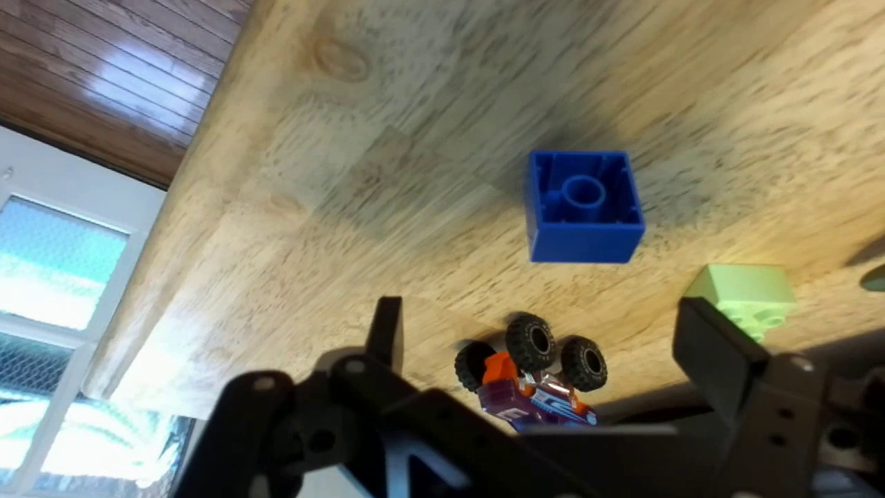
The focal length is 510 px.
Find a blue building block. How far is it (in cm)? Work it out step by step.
Position in the image: (585, 207)
Edge pixels: (527, 207), (640, 207)
Size in pixels = 640 − 527 = 113 px
True size ≈ 3.3 cm
Distance from the camera = focal length × true size / size in pixels = 510 × 3.3 / 113 = 14.9 cm
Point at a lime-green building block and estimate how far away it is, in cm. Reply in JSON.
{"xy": [750, 285], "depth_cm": 21.3}
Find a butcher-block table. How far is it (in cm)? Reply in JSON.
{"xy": [312, 228], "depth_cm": 20.5}
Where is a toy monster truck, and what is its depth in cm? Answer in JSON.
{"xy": [529, 398], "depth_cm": 24.9}
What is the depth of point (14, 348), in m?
1.270
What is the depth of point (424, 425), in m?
0.088
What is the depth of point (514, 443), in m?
0.084
